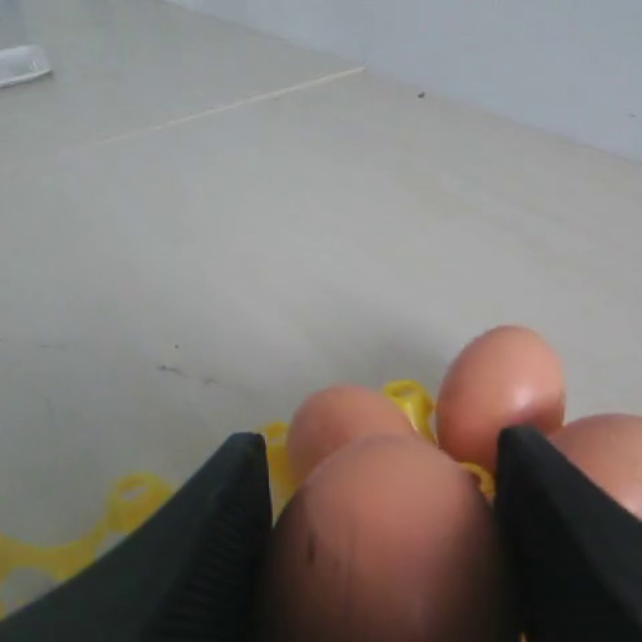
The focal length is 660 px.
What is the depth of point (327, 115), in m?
0.613
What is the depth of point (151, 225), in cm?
46.4
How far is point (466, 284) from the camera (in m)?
0.370
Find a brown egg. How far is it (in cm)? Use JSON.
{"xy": [381, 549], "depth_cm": 9.0}
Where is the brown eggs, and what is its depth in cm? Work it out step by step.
Pixel: (500, 381)
Edges: (438, 434), (558, 357)
Size in pixels = sqrt((558 - 438)**2 + (434 - 357)**2) = 143 px
Actual size ~ 4.9 cm
Distance = focal length * actual size / size in pixels = 660 * 4.9 / 143 = 22.6 cm
